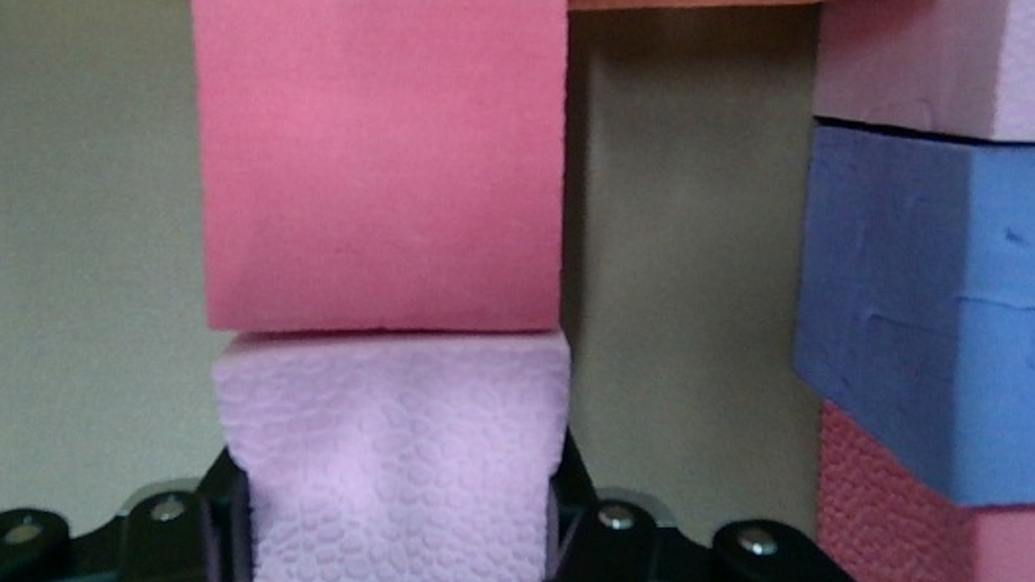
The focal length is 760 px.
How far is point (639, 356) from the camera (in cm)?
18.6
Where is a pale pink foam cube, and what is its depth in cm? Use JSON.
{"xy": [399, 457], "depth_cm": 12.3}
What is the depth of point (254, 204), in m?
0.120
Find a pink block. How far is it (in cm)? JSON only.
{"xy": [381, 98], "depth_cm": 11.8}
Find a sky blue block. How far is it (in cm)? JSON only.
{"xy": [938, 278], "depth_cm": 13.0}
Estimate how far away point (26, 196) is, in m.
0.183
